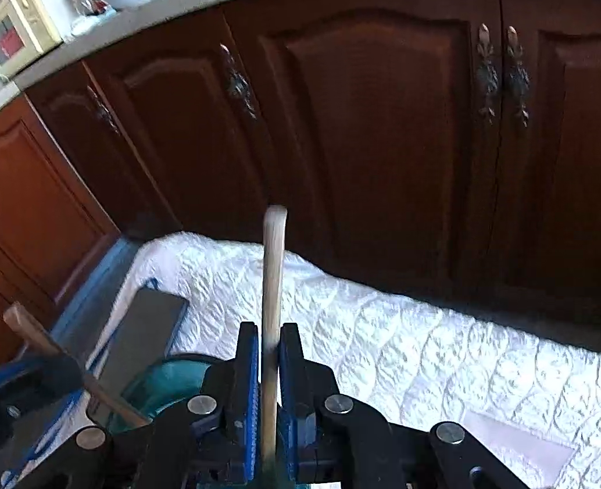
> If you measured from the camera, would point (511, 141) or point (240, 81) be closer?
point (511, 141)
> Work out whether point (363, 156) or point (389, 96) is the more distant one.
point (363, 156)
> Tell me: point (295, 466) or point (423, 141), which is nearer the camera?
point (295, 466)
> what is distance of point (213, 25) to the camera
48 centimetres
